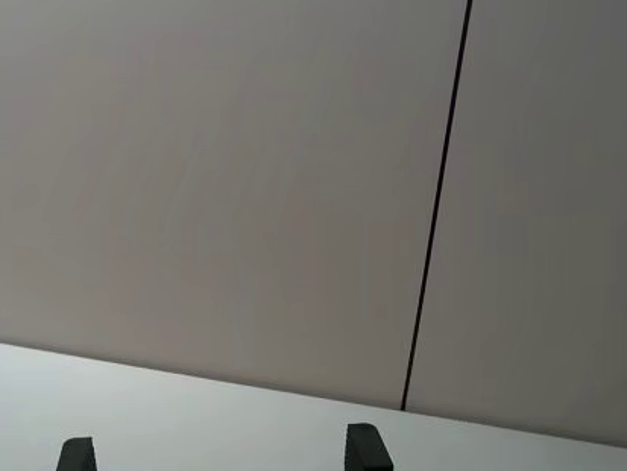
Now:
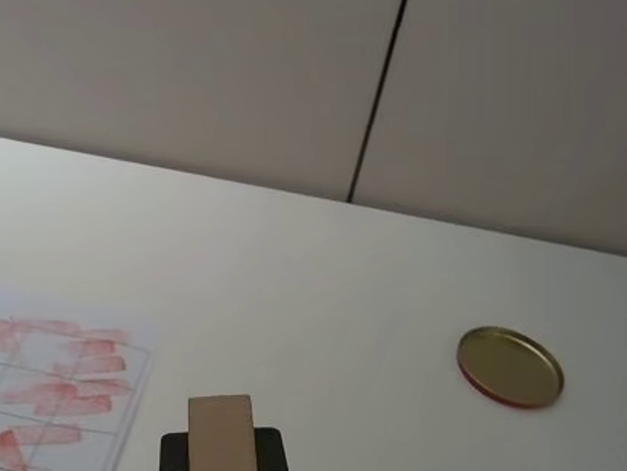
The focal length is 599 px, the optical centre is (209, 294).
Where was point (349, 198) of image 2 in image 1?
[403, 406]
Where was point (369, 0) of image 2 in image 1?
[401, 266]
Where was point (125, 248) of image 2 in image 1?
[231, 448]
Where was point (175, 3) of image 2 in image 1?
[263, 272]
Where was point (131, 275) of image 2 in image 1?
[237, 469]
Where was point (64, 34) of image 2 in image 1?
[183, 293]
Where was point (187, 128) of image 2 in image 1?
[272, 356]
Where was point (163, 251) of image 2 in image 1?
[260, 450]
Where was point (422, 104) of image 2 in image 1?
[450, 334]
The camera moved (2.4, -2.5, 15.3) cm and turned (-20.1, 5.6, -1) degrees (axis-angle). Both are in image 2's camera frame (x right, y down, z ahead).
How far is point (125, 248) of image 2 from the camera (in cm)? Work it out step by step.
In image 1: (231, 448)
Lens distortion: small
Without the rotation = (231, 448) rotated by (20.1, -5.6, 1) degrees = (171, 234)
Disparity in x = 171 - 125 = 46 px
Pixels from centre = 171 - 209 = -38 px
Depth = (focal length × move right - pixels from centre × move ahead) / disparity = (599 × 2.4 - (-38) × 15.3) / 46 = (1437.6 - (-581.4)) / 46 = 2019 / 46 = 43.9 cm
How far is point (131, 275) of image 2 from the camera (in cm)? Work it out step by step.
In image 1: (237, 469)
Lens distortion: small
Without the rotation = (237, 469) rotated by (20.1, -5.6, 1) degrees = (177, 254)
Disparity in x = 177 - 131 = 46 px
Pixels from centre = 177 - 209 = -32 px
Depth = (focal length × move right - pixels from centre × move ahead) / disparity = (599 × 2.4 - (-32) × 15.3) / 46 = (1437.6 - (-489.6)) / 46 = 1927.2 / 46 = 41.9 cm
